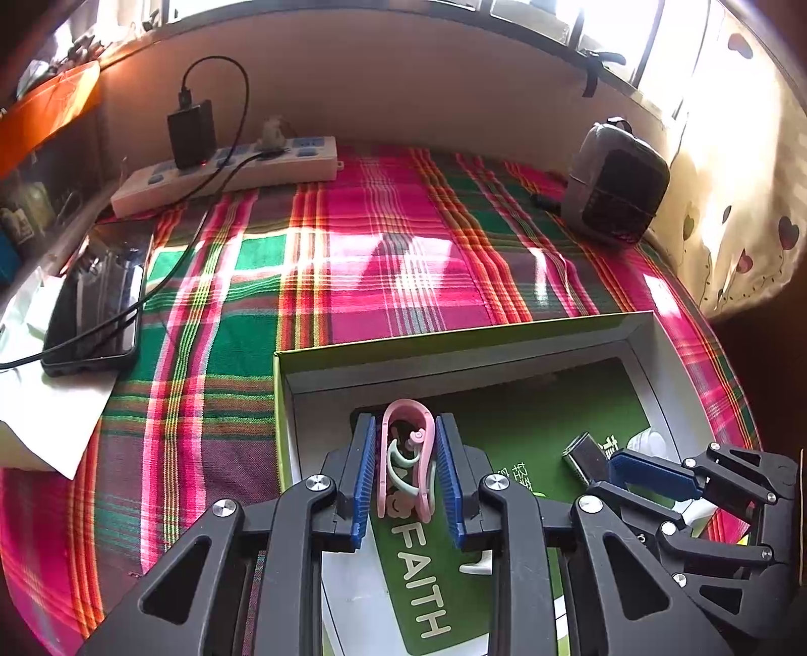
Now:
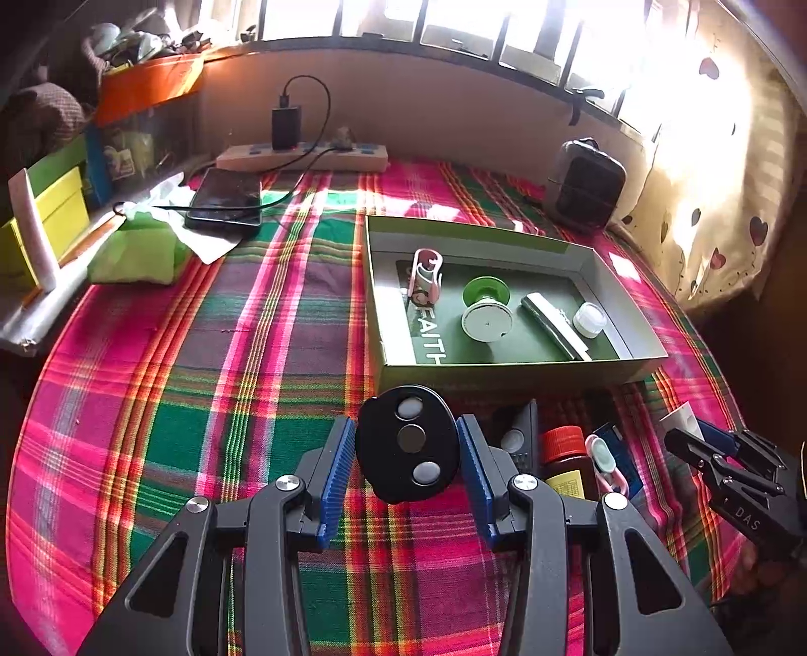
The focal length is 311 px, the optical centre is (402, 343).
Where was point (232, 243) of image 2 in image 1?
[105, 392]
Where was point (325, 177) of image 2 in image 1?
[245, 205]
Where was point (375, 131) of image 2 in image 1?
[322, 117]
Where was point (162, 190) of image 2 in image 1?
[19, 309]
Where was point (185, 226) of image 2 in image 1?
[45, 376]
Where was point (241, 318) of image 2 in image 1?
[144, 556]
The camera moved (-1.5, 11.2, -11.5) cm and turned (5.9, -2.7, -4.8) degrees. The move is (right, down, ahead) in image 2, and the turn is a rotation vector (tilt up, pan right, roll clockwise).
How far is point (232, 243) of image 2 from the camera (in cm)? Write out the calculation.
Match in image 1: (105, 392)
Lens distortion: too large to triangulate
Estimated depth ~ 23.2 cm
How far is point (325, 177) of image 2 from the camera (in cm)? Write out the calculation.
Match in image 1: (245, 205)
Lens distortion: too large to triangulate
Estimated depth ~ 36.3 cm
